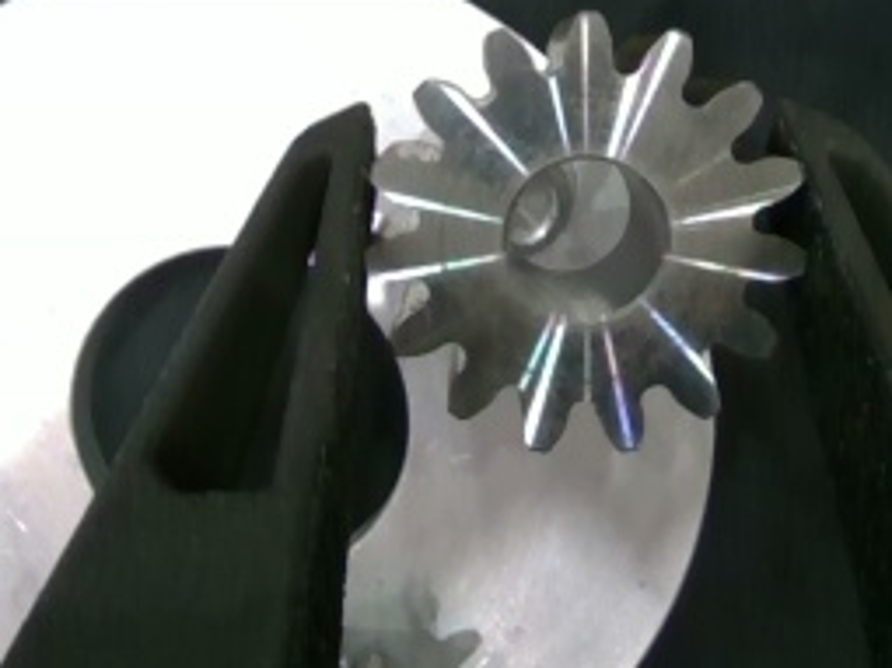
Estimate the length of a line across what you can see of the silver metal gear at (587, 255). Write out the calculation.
Real size ≈ 3.6 cm
Endpoints: (587, 15), (587, 400)
Size in the image = 400 − 15 = 385 px
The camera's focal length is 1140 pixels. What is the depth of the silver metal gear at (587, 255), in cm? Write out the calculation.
Distance = focal length × real size / size in the image = 1140 × 3.6 / 385 = 10.7 cm
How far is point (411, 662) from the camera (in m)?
0.167
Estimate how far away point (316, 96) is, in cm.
15.9
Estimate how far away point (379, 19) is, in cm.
15.7
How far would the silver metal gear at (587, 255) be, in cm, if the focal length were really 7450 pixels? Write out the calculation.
Distance = focal length × real size / size in the image = 7450 × 3.6 / 385 = 69.7 cm
